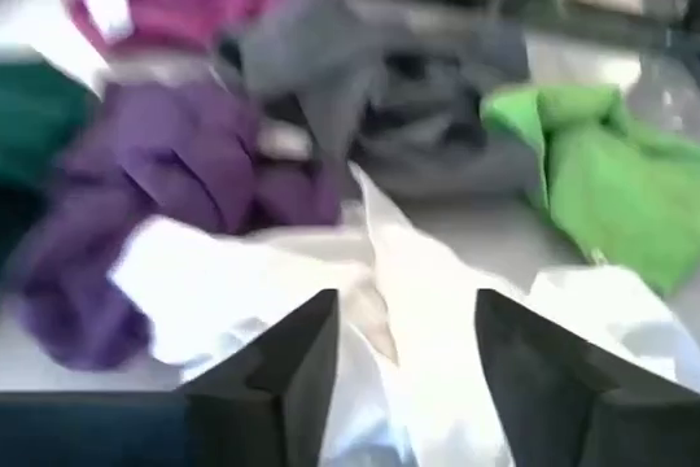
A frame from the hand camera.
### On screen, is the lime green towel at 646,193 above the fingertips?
yes

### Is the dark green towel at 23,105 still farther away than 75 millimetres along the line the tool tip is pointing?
yes

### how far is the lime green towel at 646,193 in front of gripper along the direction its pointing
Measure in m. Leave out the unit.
0.195

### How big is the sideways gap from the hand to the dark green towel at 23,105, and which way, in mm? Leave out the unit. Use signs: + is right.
-227

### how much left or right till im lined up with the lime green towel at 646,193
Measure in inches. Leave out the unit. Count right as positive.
7.3

